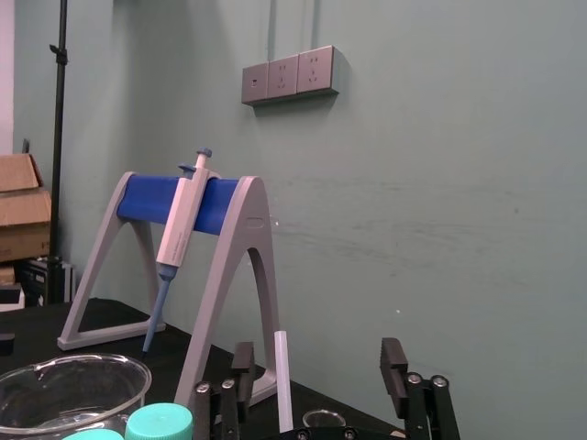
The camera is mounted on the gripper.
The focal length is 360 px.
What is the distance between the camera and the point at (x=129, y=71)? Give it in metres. 1.316
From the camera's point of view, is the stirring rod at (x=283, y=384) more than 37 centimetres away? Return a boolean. False
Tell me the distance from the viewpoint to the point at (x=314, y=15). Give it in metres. 0.806
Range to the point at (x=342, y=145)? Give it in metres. 0.766
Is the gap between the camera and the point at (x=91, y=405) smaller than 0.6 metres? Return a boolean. True
